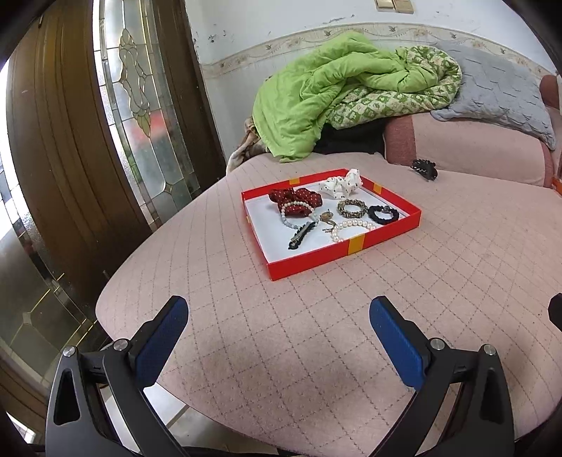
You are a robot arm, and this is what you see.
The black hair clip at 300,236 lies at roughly 13.0 in from the camera.
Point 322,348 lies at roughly 7.4 in from the camera.
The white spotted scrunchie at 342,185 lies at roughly 16.3 in from the camera.
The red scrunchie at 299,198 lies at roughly 16.0 in from the camera.
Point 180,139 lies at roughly 35.1 in from the camera.
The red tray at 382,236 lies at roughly 11.6 in from the camera.
